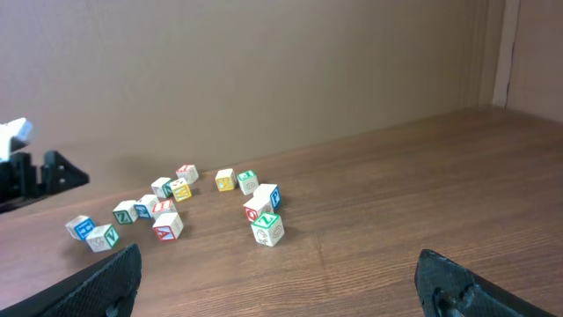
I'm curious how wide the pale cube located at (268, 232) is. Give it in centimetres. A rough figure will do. 5
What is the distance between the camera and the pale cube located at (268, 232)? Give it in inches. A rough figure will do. 15
